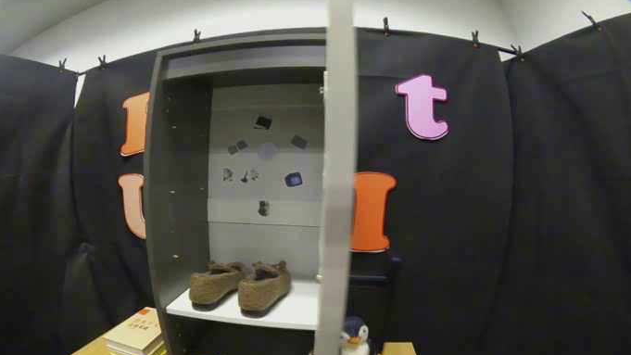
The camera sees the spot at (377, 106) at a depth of 95.5 centimeters.
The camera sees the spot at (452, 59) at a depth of 95.6 centimeters.
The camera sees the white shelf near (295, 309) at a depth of 56.2 centimeters.
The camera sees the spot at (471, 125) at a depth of 93.3 centimeters.
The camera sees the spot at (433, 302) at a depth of 89.9 centimeters.
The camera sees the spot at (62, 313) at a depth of 78.6 centimeters.
